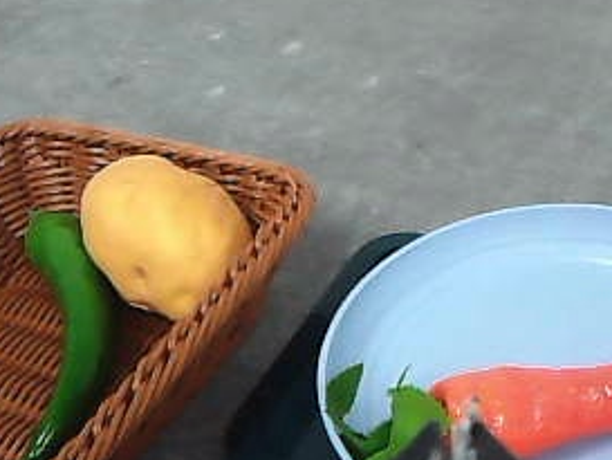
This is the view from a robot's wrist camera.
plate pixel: (570, 290)
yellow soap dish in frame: nope
